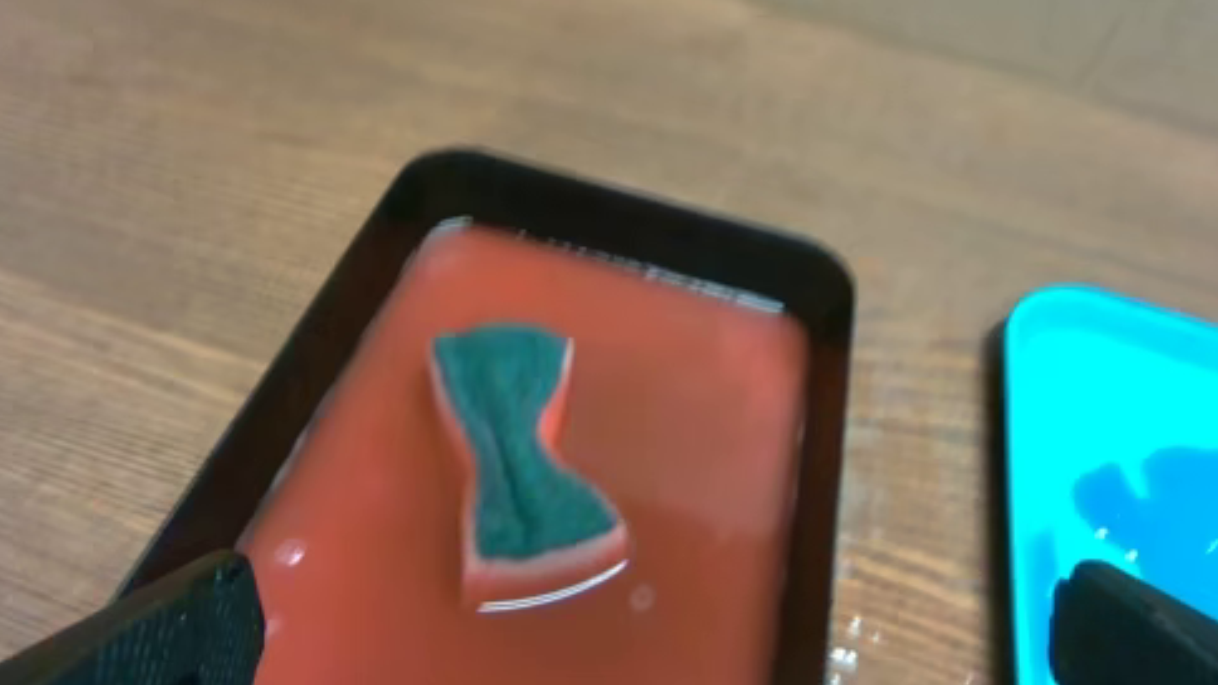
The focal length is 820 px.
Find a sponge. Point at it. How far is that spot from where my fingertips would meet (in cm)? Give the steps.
Where the fingertips would meet: at (651, 599), depth ≈ 9.5 cm
Sponge: at (542, 525), depth ≈ 24.7 cm
Forward = object depth − fingertip depth = 24.7 − 9.5 = 15.2 cm
Right of the fingertips ≈ -3.5 cm
Down from the fingertips ≈ 3.1 cm
Straight-line distance = √(forward² + right² + down²) = √(15.2² + (-3.5)² + 3.1²) = 15.9 cm
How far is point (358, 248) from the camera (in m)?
0.293
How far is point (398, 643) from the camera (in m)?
0.246
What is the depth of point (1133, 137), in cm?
51.8
